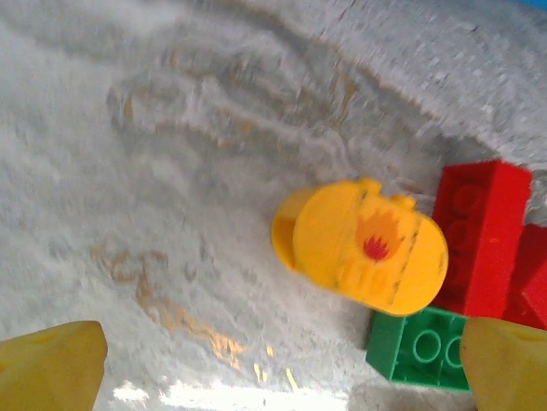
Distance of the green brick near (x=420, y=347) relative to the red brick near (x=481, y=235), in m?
0.052
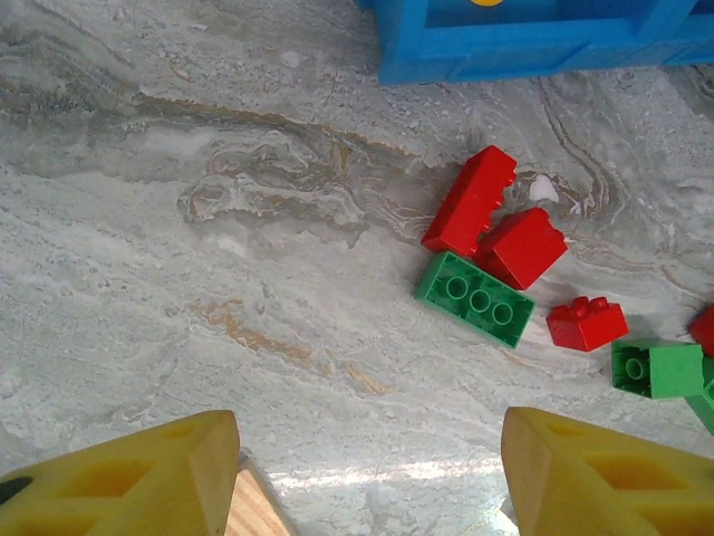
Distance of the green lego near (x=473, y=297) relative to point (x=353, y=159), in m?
0.109
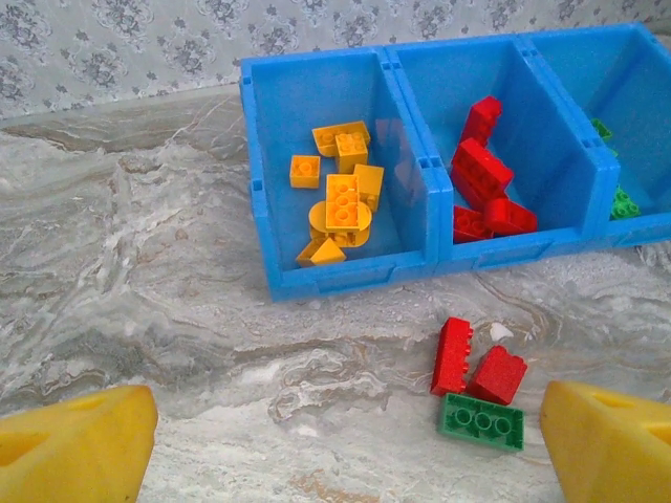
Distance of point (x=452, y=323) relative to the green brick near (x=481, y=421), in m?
0.083
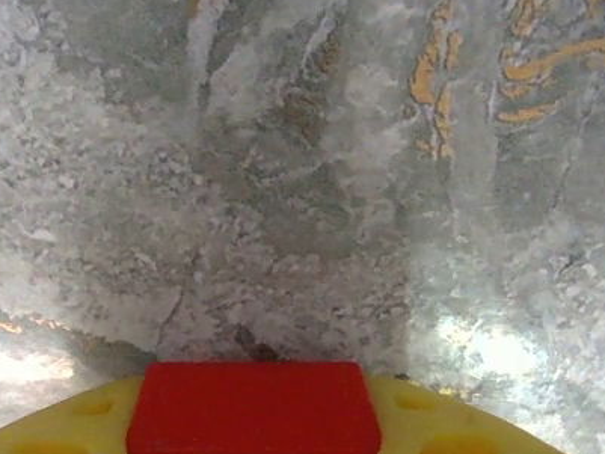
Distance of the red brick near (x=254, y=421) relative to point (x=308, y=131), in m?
0.039
